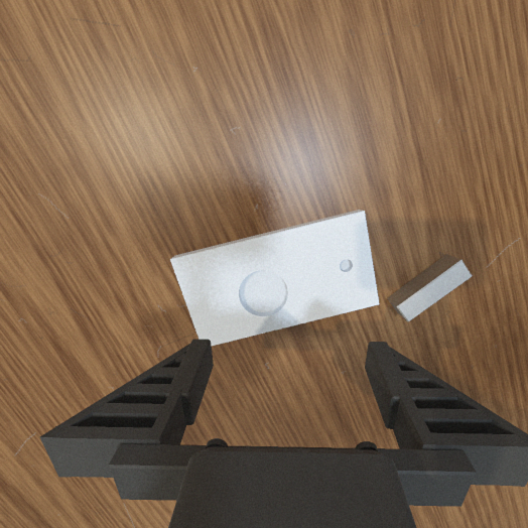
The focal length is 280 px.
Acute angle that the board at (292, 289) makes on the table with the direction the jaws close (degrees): 14°
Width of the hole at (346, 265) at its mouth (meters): 0.009m
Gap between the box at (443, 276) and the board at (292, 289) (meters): 0.009m
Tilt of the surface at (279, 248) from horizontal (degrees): 0°
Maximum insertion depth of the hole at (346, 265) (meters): 0.005m
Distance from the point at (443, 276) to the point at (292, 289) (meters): 0.098m
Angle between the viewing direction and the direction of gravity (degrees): 15°
